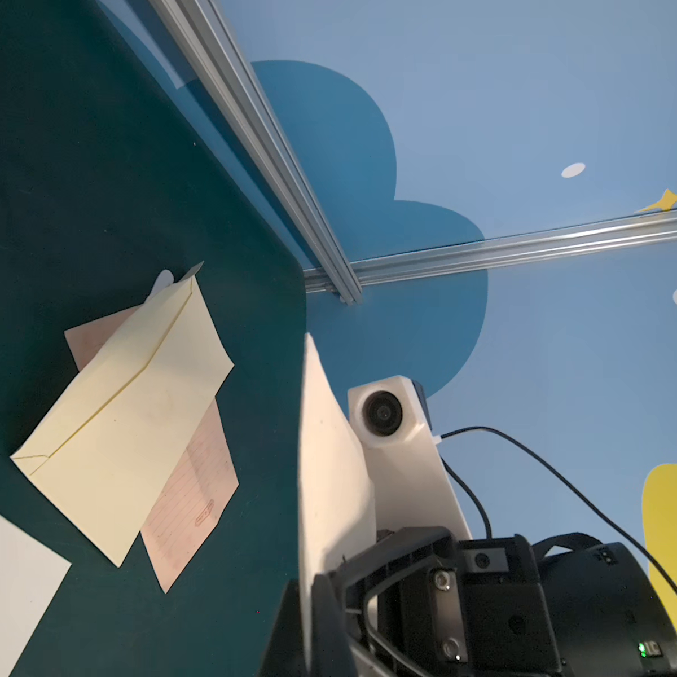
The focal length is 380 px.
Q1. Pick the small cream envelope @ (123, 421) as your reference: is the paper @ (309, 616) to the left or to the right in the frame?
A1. right

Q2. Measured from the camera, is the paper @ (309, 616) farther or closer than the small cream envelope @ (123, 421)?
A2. closer

